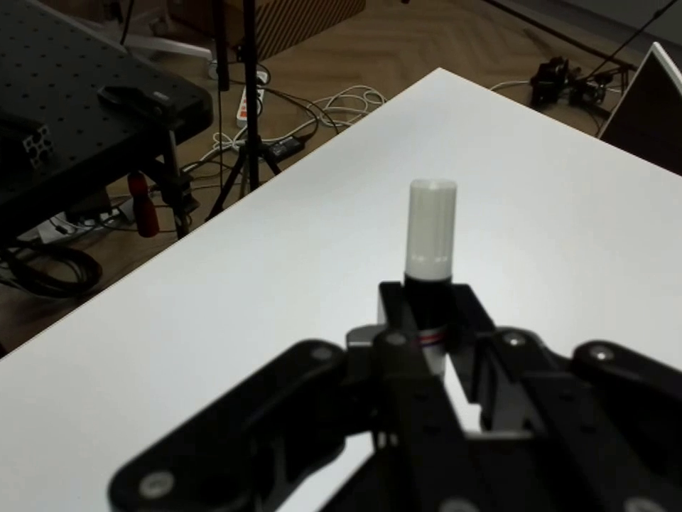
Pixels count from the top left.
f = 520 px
Find a tripod and give the pixel.
[252, 93]
Using depth, how far is the black bench at [54, 93] from the point at [55, 77]?
About 3.0 cm apart.
